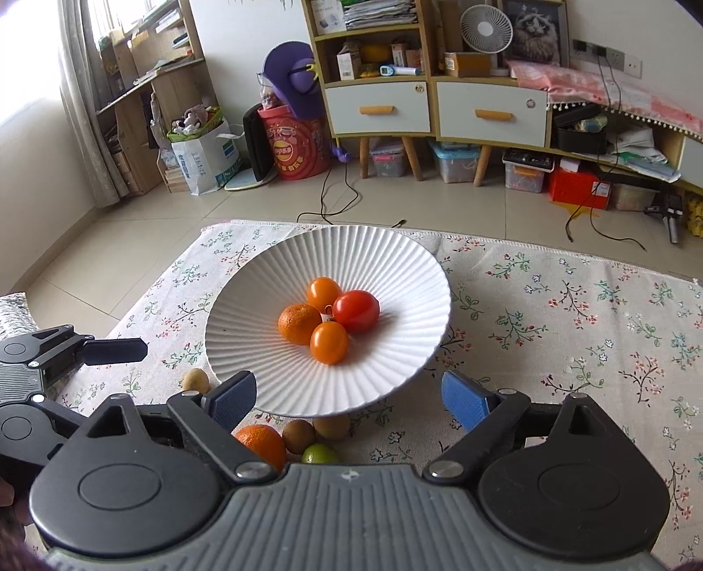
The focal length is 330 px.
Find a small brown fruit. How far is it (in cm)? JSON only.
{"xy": [194, 380], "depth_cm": 25.8}
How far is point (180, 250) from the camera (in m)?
1.16
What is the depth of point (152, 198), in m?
1.69
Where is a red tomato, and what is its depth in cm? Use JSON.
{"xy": [356, 310], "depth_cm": 26.2}
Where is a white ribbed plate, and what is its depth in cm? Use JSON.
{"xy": [396, 264], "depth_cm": 29.9}
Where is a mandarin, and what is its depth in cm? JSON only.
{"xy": [300, 324], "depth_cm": 26.2}
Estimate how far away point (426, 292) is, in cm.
26.1
